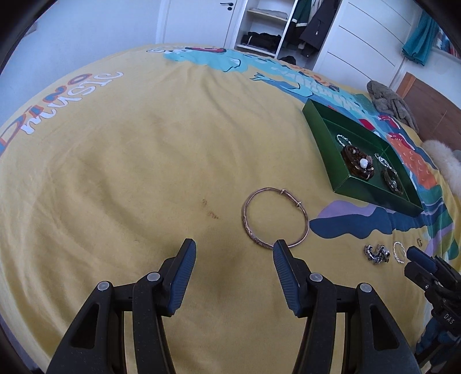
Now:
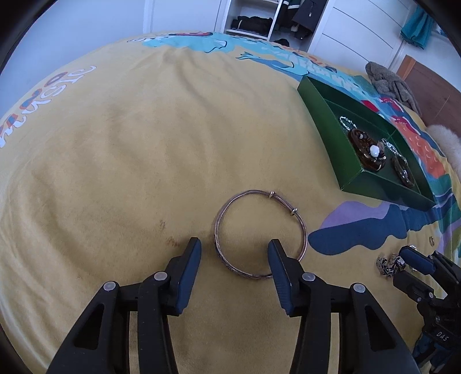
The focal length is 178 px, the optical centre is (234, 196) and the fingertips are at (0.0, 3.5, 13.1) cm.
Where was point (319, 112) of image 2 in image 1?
[319, 131]
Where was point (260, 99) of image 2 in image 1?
[272, 119]
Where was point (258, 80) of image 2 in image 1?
[270, 102]
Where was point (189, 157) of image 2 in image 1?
[223, 160]
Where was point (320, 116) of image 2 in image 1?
[320, 134]
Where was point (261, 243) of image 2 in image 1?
[276, 224]
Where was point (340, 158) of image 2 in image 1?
[333, 168]
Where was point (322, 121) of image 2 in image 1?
[321, 139]
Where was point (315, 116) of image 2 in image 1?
[316, 134]
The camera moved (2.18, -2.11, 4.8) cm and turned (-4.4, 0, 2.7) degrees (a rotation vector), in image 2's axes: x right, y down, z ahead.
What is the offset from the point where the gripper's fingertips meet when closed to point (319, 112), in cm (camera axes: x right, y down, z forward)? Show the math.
Match in image 1: (319, 131)
Lens distortion: too large to triangulate
Depth ≈ 19.7 cm
Right of the camera ≈ 11.3 cm
Down from the camera ≈ -11.1 cm
Offset = (right, down, depth) - fingertips = (11.3, -11.1, 19.7) - (0.0, 3.5, 13.1) = (11.3, -14.6, 6.6) cm
Would closing now pinch that exact spot? no
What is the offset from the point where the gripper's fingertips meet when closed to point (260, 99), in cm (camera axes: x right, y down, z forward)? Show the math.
Match in image 1: (272, 119)
Lens distortion: too large to triangulate
Depth ≈ 20.8 cm
Right of the camera ≈ 3.4 cm
Down from the camera ≈ -12.8 cm
Offset = (right, down, depth) - fingertips = (3.4, -12.8, 20.8) - (0.0, 3.5, 13.1) = (3.4, -16.3, 7.7) cm
Would closing now pinch that exact spot? no
